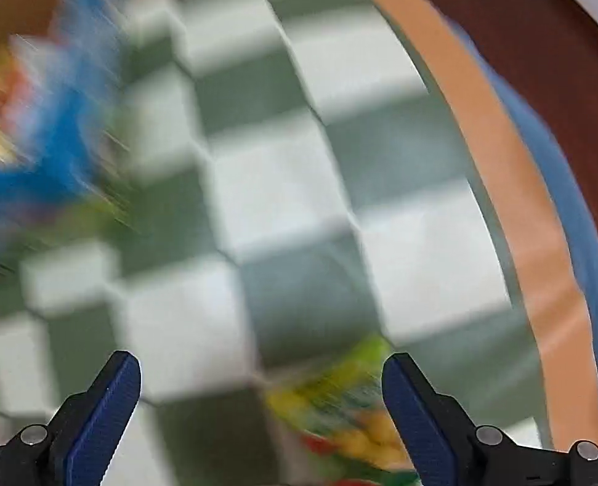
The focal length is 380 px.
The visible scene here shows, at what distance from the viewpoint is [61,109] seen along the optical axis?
5.71 inches

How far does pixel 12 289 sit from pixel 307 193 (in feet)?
0.779

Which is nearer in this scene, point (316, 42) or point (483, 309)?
point (483, 309)

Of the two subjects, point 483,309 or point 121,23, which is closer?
point 483,309

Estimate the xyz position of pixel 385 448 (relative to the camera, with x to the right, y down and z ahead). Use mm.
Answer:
(50, 111, 183)

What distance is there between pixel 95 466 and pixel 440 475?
0.257 feet

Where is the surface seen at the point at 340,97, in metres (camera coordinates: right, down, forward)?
(0.028, -0.095, 0.236)

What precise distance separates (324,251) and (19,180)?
16.5 centimetres

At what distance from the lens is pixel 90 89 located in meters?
0.184

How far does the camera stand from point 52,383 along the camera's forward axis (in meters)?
0.219

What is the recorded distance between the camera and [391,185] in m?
0.220

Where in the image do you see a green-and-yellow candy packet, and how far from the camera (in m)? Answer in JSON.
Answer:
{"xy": [355, 424], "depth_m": 0.191}

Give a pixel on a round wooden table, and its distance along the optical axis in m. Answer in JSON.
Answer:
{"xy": [491, 128], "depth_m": 0.215}

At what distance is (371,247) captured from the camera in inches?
8.48

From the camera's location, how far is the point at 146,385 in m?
0.215

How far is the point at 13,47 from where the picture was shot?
0.266 metres

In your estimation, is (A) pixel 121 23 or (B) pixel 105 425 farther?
(A) pixel 121 23

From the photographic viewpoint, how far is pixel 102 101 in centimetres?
20.7

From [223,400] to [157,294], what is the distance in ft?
0.253
